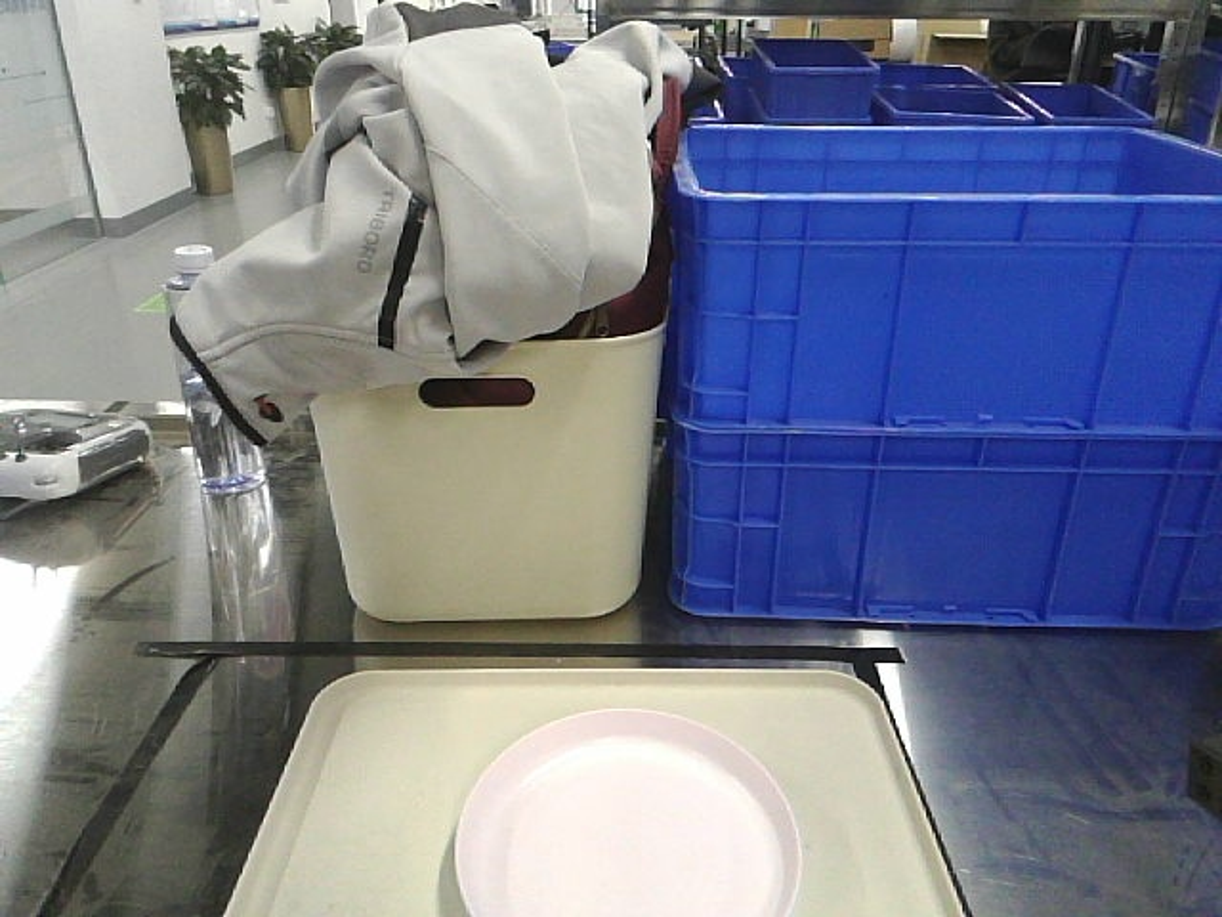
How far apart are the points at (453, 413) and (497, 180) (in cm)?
18.2
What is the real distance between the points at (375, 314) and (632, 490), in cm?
24.4
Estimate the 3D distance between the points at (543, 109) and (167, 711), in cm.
46.8
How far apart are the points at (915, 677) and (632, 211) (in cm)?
37.8
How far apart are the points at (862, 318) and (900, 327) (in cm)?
2.6
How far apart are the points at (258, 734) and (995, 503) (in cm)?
53.5
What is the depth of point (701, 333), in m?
0.638
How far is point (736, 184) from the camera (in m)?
0.878
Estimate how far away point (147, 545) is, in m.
0.831
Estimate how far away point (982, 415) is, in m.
0.648
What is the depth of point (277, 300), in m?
0.519
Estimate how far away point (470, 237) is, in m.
0.500
